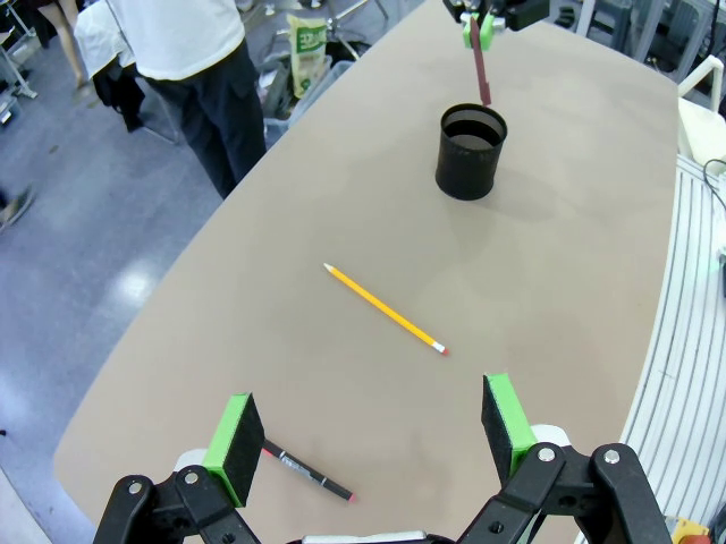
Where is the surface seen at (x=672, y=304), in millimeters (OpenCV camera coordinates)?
(536, 40, 580)

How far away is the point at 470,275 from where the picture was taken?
1.603 feet

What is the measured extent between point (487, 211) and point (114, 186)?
6.861 ft

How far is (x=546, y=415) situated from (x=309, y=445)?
0.262 m

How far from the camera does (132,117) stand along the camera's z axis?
2013 mm

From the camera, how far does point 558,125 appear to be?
58.7 centimetres

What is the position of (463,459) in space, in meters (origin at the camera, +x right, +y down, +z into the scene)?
(0.103, 0.188, 0.399)

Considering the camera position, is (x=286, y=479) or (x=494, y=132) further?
(x=494, y=132)

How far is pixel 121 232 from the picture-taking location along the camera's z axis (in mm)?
1754

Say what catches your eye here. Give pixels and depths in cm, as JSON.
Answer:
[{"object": "black pen", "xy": [310, 474], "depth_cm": 39.5}, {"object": "holder", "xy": [471, 151], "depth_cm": 45.2}, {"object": "pencil", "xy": [385, 307], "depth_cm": 47.4}]

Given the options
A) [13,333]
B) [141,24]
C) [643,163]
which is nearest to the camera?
[643,163]

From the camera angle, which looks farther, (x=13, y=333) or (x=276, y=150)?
(x=13, y=333)

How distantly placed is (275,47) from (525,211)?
2.192 metres

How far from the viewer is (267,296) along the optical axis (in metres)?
0.499

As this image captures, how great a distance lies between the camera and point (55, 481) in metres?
1.260

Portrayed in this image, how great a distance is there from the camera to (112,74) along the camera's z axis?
1730 millimetres

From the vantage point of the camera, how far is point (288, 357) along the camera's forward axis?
463 millimetres

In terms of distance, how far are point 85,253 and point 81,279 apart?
0.483 ft
